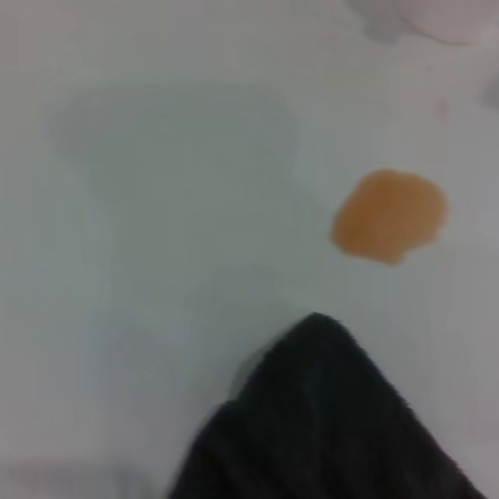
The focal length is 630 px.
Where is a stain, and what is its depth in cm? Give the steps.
Pixel: (395, 212)
Edges: (343, 205), (439, 229)
Size in the image = √((439 − 343)² + (229 − 205)²) = 99 px
True size ≈ 4.1 cm
Depth = focal length × true size / size in the image = 630 × 4.1 / 99 = 26.1 cm
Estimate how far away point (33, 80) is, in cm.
28.5
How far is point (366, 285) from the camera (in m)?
0.25
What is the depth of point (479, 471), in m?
0.22
